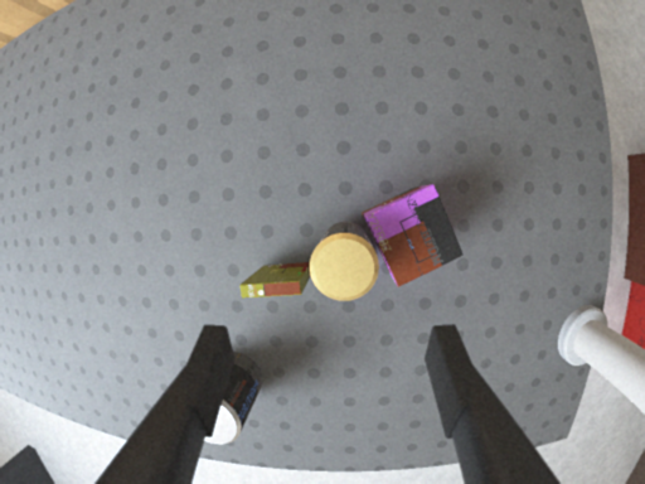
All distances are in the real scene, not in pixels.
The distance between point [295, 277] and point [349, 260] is 3.2 in.
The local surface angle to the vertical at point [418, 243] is 90°.
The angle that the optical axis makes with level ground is 81°.
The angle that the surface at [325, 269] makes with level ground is 0°.
